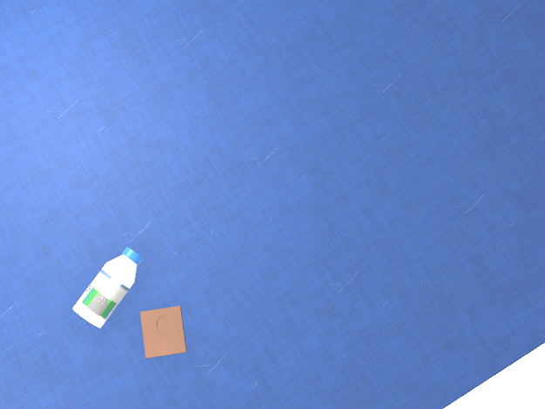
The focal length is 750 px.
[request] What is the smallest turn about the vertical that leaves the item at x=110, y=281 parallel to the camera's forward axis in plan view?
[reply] 32°
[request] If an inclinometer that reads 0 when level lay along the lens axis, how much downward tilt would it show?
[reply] 78°
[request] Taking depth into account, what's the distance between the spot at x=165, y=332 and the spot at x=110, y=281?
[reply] 11 cm
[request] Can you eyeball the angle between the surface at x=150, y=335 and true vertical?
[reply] 90°
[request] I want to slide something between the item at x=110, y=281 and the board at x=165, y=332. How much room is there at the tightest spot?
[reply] 3 cm
